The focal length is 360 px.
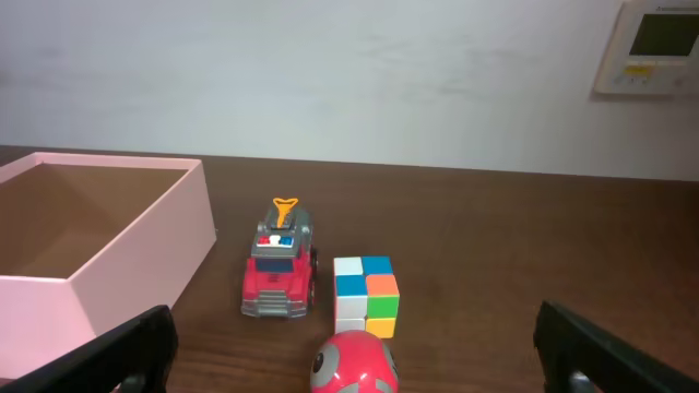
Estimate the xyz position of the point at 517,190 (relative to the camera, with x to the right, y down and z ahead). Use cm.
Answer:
(26.5, -0.7, 54.8)

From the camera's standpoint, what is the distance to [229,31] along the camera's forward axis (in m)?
0.546

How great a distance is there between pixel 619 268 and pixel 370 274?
0.970ft

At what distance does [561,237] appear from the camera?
0.439 m

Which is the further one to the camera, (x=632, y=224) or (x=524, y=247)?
(x=632, y=224)

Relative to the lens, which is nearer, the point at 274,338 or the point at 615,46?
the point at 274,338

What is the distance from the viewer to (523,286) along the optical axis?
0.360 metres

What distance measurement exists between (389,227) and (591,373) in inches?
14.93

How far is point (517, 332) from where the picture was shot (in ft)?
1.012

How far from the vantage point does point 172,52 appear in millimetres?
571

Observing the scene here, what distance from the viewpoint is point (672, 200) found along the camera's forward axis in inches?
20.84

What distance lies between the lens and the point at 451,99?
0.562 m

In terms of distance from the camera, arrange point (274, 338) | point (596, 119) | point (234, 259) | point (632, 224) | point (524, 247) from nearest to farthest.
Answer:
1. point (274, 338)
2. point (234, 259)
3. point (524, 247)
4. point (632, 224)
5. point (596, 119)

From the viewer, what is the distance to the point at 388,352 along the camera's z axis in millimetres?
237

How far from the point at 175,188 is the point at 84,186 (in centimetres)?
15.9

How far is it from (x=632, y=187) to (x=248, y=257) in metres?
0.604

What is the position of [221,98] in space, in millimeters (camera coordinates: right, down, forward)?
(-212, -164, 600)
